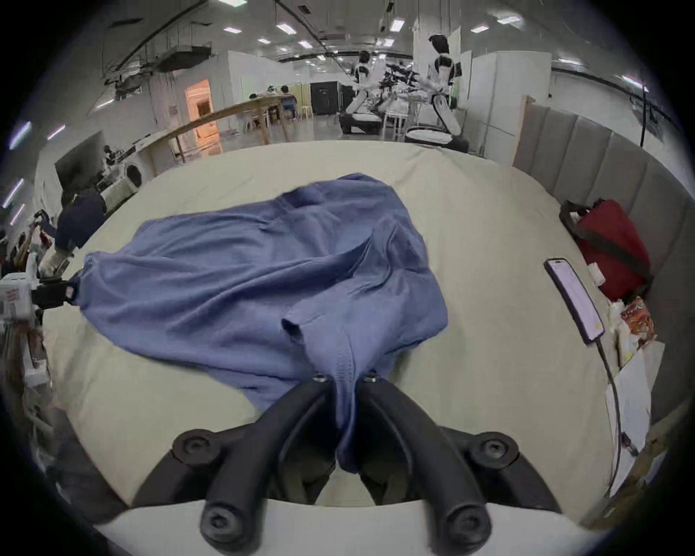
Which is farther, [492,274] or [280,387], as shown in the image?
[492,274]

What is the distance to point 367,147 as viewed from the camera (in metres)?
0.649

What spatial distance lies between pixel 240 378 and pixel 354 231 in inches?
7.97

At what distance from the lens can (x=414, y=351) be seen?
0.534 feet

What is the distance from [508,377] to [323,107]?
8216 millimetres

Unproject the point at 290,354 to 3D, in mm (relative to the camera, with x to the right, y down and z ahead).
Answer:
(-42, 57, 141)

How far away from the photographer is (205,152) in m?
3.786

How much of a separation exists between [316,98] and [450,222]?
800.5 centimetres

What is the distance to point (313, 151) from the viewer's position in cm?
62.1

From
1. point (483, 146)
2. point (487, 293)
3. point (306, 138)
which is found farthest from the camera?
point (306, 138)

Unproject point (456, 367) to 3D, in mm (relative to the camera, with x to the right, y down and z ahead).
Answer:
(98, 81, 157)

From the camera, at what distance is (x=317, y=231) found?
245mm

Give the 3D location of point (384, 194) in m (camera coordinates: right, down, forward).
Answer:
(0.056, -0.129, 0.298)

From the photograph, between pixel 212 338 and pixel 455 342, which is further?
pixel 455 342

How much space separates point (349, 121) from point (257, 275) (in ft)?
11.887

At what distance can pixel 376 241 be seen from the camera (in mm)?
198

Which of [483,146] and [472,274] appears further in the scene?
[483,146]

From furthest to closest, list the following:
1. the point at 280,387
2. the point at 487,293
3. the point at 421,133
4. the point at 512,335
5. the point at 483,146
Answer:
the point at 483,146 → the point at 421,133 → the point at 487,293 → the point at 512,335 → the point at 280,387

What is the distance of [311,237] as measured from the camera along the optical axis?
0.791ft

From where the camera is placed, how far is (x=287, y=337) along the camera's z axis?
0.477 ft

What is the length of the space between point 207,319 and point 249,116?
7070mm

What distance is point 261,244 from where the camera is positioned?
221 mm

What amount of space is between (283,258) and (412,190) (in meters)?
0.308
